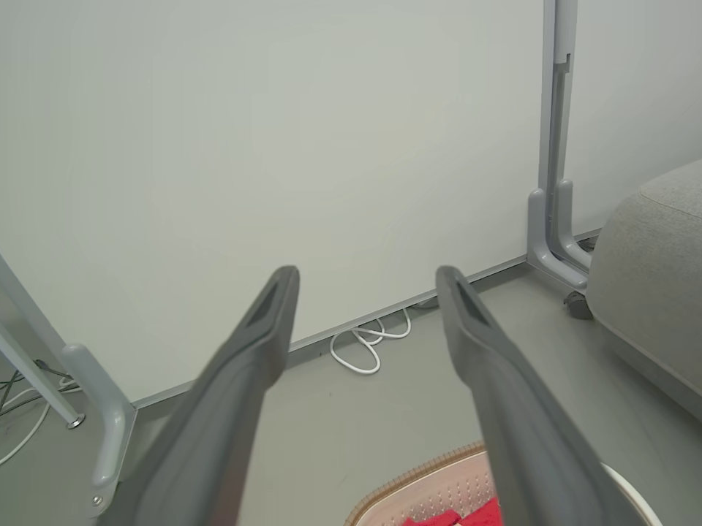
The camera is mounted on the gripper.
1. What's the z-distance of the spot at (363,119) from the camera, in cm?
59.6
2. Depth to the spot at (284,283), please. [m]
0.098
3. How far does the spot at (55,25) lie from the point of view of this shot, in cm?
44.6
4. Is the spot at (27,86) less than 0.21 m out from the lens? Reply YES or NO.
NO
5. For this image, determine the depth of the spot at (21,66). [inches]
17.9
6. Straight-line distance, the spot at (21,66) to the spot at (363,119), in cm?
46.8
